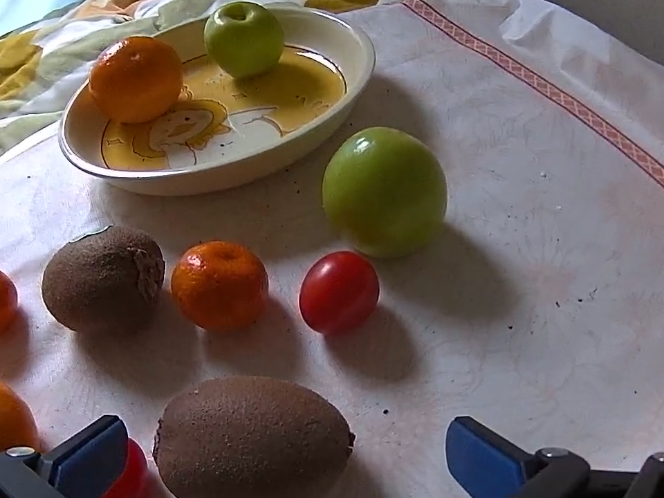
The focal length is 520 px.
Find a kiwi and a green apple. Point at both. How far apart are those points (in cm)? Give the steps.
Kiwi: pixel (238, 443), depth ≈ 15.5 cm
Green apple: pixel (384, 187), depth ≈ 20.0 cm
Difference in the image plane ≈ 10.4 cm
Depth difference = 20.0 − 15.5 = 4.5 cm
Straight-line distance = √(difference in the image plane² + depth difference²) = √(10.4² + 4.5²) = 11.3 cm
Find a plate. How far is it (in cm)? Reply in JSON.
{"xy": [231, 131], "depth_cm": 30.1}
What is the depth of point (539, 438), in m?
0.17
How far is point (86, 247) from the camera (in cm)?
21.2
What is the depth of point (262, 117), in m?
0.30
